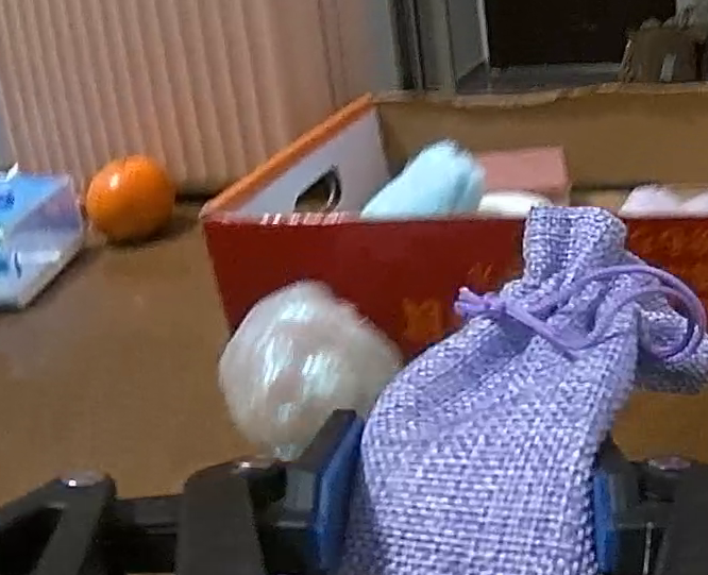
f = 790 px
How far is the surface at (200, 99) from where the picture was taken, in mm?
547
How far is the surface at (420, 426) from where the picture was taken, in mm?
128
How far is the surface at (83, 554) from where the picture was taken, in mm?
78
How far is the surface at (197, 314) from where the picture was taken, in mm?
415
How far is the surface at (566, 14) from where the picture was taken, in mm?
4408
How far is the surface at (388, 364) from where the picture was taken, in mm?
262
